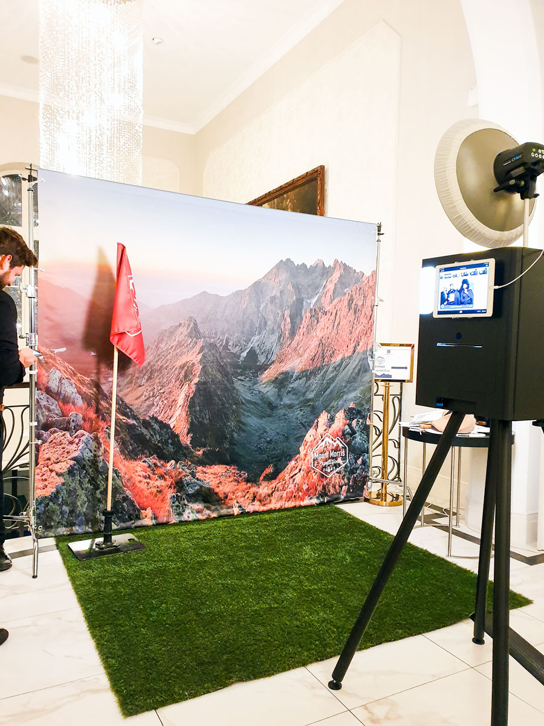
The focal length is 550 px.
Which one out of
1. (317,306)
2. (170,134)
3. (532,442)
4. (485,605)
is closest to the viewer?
(485,605)

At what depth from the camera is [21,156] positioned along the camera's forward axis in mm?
6969

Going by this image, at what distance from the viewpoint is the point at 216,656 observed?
1.87m

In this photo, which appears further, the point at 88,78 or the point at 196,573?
the point at 88,78

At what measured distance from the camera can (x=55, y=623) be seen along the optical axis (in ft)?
6.93

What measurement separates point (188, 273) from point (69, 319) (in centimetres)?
74

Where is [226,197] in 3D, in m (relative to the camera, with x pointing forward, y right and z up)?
(7.09, -0.59, 2.12)

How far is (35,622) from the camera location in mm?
2115

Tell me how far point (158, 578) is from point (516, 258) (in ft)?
6.54

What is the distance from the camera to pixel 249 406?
3.50 metres

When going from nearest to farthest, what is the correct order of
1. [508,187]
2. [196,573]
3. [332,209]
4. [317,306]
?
[508,187], [196,573], [317,306], [332,209]

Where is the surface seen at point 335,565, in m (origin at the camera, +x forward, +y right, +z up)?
(2.67, 0.31, -0.98)

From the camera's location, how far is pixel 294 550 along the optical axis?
287cm

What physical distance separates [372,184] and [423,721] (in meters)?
3.76

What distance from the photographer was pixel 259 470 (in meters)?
3.52

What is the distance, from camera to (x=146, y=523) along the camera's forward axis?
3186 mm

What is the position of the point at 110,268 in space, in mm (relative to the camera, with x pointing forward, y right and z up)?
(3043, -887, 517)

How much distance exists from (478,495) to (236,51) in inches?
200

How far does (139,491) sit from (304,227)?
77.0 inches

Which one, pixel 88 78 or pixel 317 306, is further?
pixel 88 78

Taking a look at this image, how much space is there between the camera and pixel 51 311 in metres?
2.91

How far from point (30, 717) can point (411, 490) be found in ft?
10.00
